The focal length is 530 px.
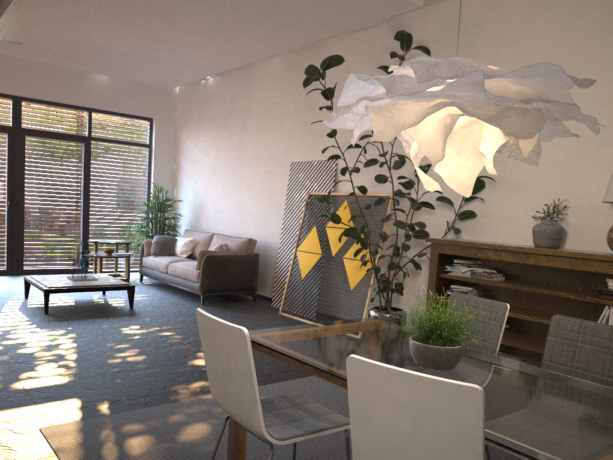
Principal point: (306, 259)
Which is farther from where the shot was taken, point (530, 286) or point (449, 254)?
point (449, 254)

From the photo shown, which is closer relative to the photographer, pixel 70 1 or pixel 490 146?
pixel 490 146

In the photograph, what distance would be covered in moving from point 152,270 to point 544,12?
6.38 m

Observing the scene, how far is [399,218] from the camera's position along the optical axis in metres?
5.85

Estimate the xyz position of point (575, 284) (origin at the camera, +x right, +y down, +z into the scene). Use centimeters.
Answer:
(220, 20, 434)

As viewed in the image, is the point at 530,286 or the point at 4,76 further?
the point at 4,76

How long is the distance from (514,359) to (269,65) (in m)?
6.39

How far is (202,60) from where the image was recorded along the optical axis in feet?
25.2

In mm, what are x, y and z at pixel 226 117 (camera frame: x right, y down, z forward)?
(-1315, -2337, 8722)

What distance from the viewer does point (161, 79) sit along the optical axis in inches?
355

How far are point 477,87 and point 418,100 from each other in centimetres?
26

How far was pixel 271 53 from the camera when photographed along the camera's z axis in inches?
279

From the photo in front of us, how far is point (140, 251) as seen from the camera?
8.80 meters

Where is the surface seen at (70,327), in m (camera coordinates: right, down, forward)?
(-2.45, 0.71, 5.52)

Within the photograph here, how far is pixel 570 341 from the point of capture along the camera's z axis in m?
2.53

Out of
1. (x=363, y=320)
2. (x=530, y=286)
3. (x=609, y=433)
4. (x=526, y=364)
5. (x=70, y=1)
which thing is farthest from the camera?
(x=70, y=1)

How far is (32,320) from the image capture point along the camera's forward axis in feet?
18.8

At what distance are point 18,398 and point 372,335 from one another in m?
2.42

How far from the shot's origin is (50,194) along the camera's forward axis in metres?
9.06

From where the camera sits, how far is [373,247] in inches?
243

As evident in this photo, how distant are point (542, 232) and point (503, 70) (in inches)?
108

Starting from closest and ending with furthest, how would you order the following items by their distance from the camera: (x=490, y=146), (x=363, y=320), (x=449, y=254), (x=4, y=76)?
(x=490, y=146) < (x=363, y=320) < (x=449, y=254) < (x=4, y=76)

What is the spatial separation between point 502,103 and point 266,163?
627 cm
